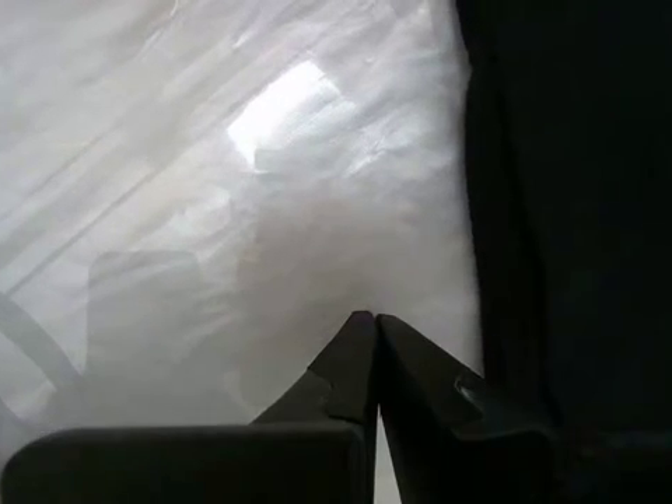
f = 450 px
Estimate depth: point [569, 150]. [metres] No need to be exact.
0.12 metres
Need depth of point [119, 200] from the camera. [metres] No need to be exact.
0.11 metres
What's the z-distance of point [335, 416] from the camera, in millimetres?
60 millimetres
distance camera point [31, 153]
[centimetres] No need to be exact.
10 centimetres
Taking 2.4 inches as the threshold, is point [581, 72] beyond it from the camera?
yes
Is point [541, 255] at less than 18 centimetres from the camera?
yes
